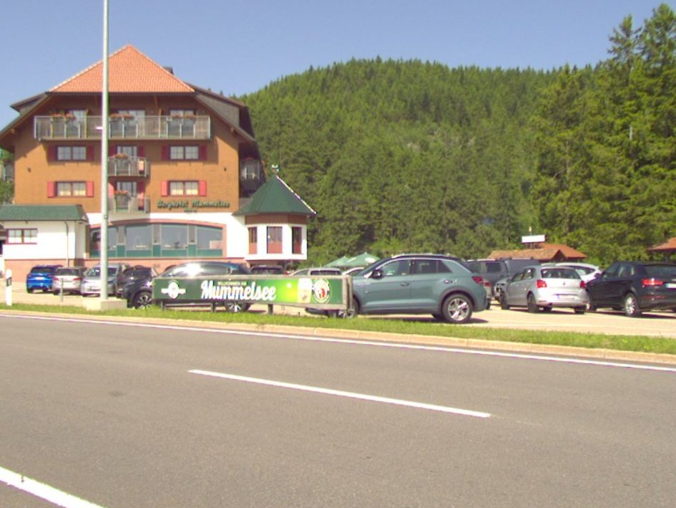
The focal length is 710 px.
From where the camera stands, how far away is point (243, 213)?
189ft

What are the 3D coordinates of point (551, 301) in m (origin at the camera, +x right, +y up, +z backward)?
(6.25, -1.35, -21.15)

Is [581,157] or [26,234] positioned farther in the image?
[581,157]

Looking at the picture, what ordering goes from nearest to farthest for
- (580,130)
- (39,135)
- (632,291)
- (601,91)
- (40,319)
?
(40,319) → (632,291) → (39,135) → (580,130) → (601,91)

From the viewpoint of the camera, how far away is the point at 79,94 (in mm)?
56063

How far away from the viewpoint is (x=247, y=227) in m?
58.3

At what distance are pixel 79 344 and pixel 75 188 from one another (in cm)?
5008

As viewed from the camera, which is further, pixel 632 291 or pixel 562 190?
pixel 562 190

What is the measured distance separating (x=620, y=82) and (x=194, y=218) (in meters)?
35.7

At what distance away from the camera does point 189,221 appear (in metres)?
58.3

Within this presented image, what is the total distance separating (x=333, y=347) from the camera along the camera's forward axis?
36.4ft

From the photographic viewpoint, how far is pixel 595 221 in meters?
55.9

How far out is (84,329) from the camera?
48.7 ft

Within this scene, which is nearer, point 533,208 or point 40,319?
point 40,319

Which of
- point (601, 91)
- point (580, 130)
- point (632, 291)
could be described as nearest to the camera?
point (632, 291)

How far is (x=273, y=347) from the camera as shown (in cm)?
1092

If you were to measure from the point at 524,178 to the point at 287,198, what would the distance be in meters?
23.0

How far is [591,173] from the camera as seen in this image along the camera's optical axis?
195 feet

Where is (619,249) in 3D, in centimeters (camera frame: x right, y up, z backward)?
(1973, 33, -5061)

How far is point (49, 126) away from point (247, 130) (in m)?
18.4

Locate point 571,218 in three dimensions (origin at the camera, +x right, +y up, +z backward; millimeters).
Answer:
(19729, 2895, -60833)

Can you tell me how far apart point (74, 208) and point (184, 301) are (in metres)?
43.9

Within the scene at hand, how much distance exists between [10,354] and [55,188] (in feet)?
167
